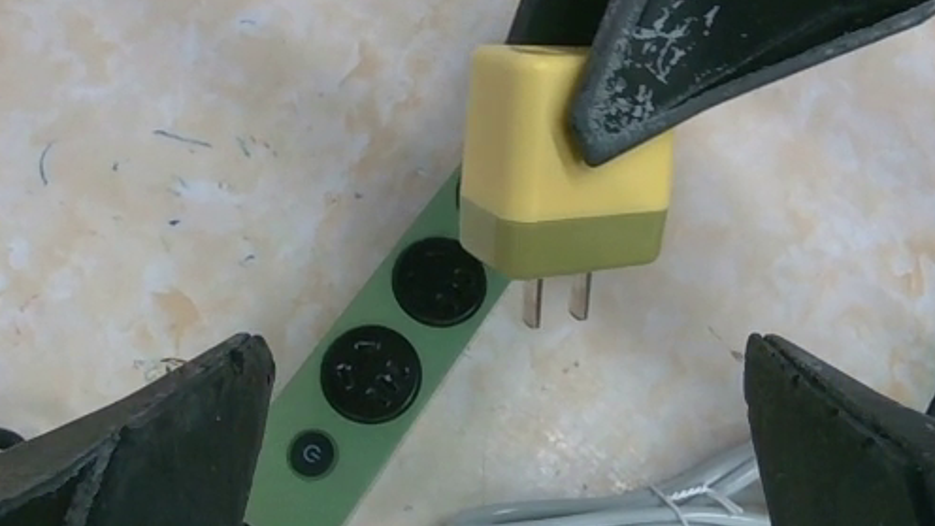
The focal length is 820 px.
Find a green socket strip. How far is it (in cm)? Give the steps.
Pixel: (349, 402)
Endpoints: (327, 334), (426, 403)
Size in pixels = √((426 − 327)² + (403 − 334)²) = 121 px
True size ≈ 4.5 cm
Depth = focal length × true size ÷ size in pixels = 820 × 4.5 ÷ 121 = 30.5 cm
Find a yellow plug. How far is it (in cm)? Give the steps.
Pixel: (560, 217)
Endpoints: (462, 182), (669, 195)
Size in pixels = √((669 − 462)² + (195 − 182)²) = 207 px
True size ≈ 4.4 cm
Depth = focal length × true size ÷ size in pixels = 820 × 4.4 ÷ 207 = 17.4 cm
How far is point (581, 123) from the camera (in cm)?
15.3
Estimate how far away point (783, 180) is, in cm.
40.2
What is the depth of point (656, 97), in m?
0.157
